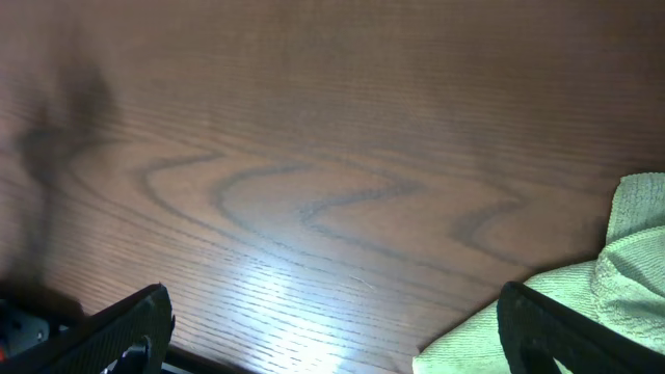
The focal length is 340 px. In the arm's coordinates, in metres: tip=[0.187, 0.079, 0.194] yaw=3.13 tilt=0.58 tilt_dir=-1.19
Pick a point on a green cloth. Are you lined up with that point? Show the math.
Green cloth: pixel (610, 287)
Going straight down, the gripper lands at: (388, 249)
Error right in the image ≈ 0.154 m
Error up in the image ≈ -0.021 m
Image right, in the arm's axes = (cos(yaw), sin(yaw)) = (cos(3.13), sin(3.13)) = (-1.000, 0.012)
Image up, in the arm's axes = (-sin(yaw), cos(yaw)) = (-0.012, -1.000)
Move = error right × image right + error up × image up = 0.154 × (-1.000, 0.012) + (-0.021) × (-0.012, -1.000) = (-0.154, 0.023) m
Target = tip + move = (0.187, 0.079) + (-0.154, 0.023) = (0.033, 0.102) m
Length of the move = √((-0.154)² + 0.023²) = 0.156 m
Lined up (within 0.02 m)? 0.156 ≥ 0.02, so no
